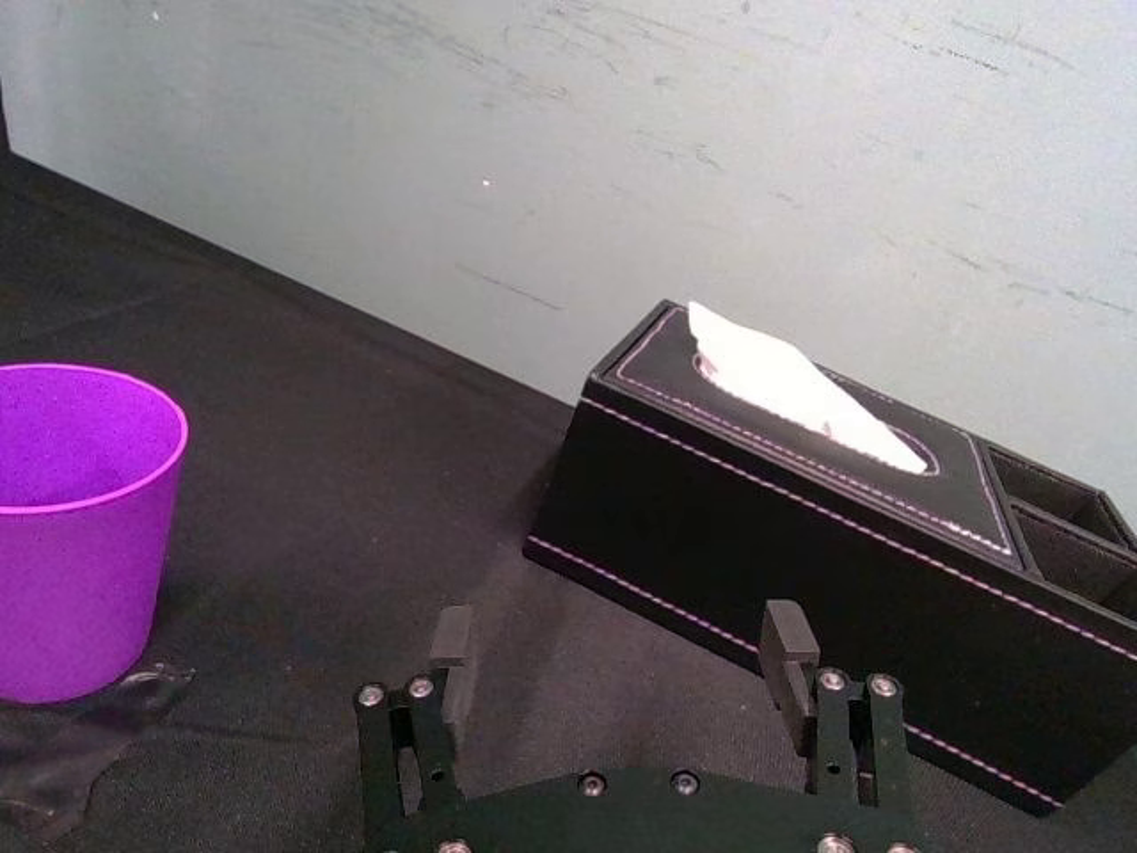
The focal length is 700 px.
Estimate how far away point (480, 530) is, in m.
0.32
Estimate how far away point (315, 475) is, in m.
0.32
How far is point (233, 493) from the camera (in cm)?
29.0
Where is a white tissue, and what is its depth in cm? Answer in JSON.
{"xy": [759, 368], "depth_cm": 29.6}
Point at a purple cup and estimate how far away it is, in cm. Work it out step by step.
Position in the image: (93, 439)
Edge pixels: (94, 368), (94, 690)
Size in the image = 690 - 368 = 322 px
Physical size ≈ 9.3 cm
Distance = focal length × physical size / size in the image = 700 × 9.3 / 322 = 20.2 cm
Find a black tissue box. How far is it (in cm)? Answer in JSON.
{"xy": [972, 578], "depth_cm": 24.5}
